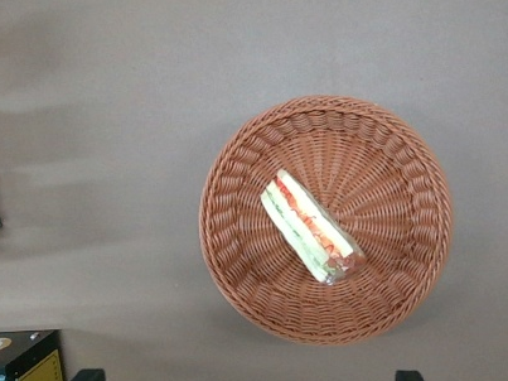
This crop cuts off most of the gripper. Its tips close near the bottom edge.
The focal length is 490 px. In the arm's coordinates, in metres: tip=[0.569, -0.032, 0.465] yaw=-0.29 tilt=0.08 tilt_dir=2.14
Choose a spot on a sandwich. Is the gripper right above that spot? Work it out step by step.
Sandwich: at (310, 227)
Where the gripper would land: (299, 231)
Gap right in the picture ≈ 0.012 m
Gap up in the picture ≈ 0.004 m
Picture right, in the arm's axes = (cos(yaw), sin(yaw)) = (cos(-0.29), sin(-0.29)) = (0.958, -0.286)
Picture up, in the arm's axes = (-sin(yaw), cos(yaw)) = (0.286, 0.958)
Move = gap right · picture right + gap up · picture up = 0.012 · (0.958, -0.286) + 0.004 · (0.286, 0.958) = (0.013, 0.000) m
New position = tip + move = (0.569, -0.032) + (0.013, 0.000) = (0.582, -0.032) m
Length of the move = √(0.013² + 0.000²) = 0.013 m
Lined up (within 0.02 m)? 0.013 < 0.02, so yes
